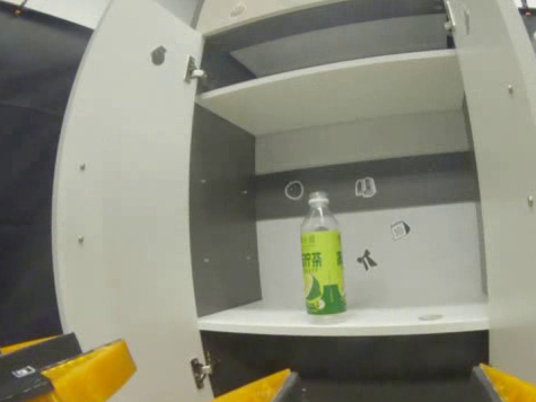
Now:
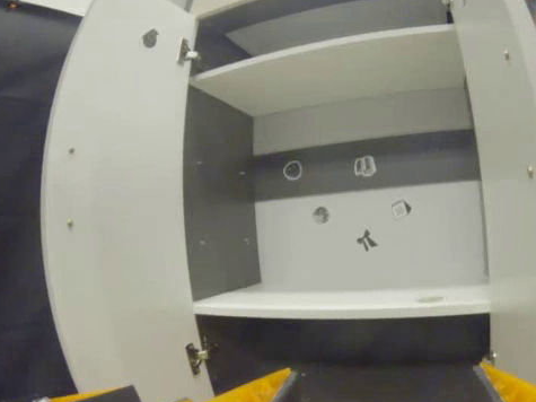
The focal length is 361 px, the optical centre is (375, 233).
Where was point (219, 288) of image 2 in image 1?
[222, 305]
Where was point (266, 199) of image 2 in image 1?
[268, 218]
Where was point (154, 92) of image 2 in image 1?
[161, 108]
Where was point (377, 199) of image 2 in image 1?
[377, 219]
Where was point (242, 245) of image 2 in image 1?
[243, 263]
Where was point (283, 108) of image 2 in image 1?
[286, 128]
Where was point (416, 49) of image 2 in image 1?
[418, 73]
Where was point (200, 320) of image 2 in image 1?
[204, 335]
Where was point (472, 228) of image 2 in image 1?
[470, 248]
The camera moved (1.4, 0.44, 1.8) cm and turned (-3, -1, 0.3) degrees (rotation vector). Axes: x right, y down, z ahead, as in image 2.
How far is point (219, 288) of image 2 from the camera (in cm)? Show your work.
Match in image 1: (222, 305)
Lens distortion: too large to triangulate
Depth by eye ≈ 64.2 cm
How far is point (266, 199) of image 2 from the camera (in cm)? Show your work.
Match in image 1: (268, 218)
Lens distortion: too large to triangulate
Depth by eye ≈ 81.1 cm
